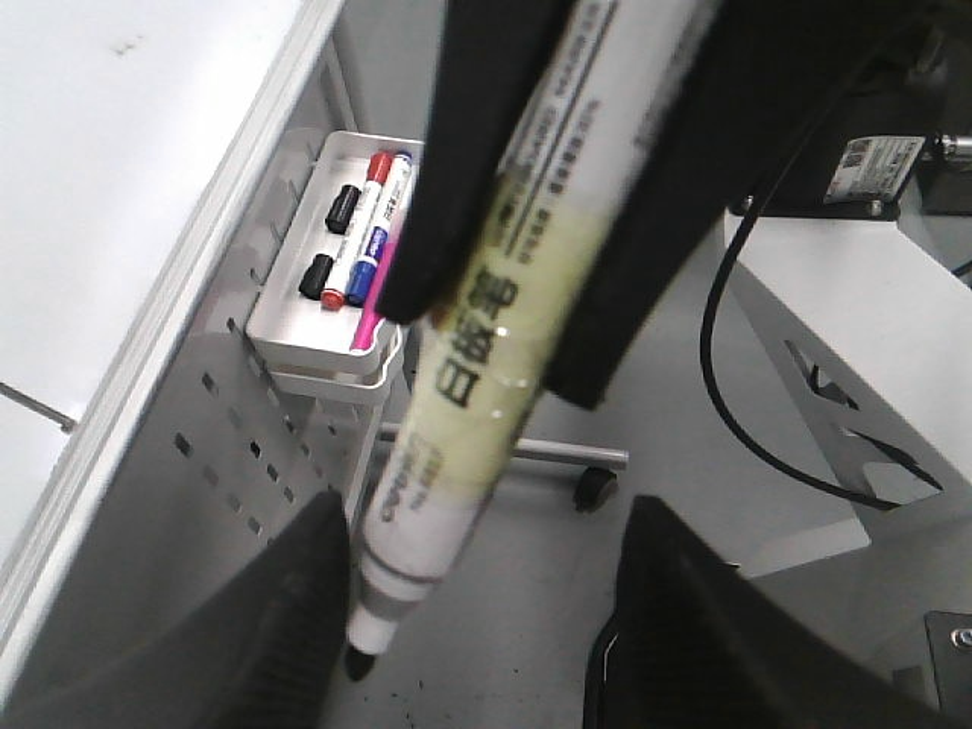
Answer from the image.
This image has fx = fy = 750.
**If the goal is to get the white stand located at (851, 336) farther from the photo's vertical midline, should I tap its right or left side?
A. left
B. right**
A. left

**Moving sideways, through which edge could the white stand located at (851, 336) leave the frame after the shorter trip: left or right?
A. left
B. right**
B. right

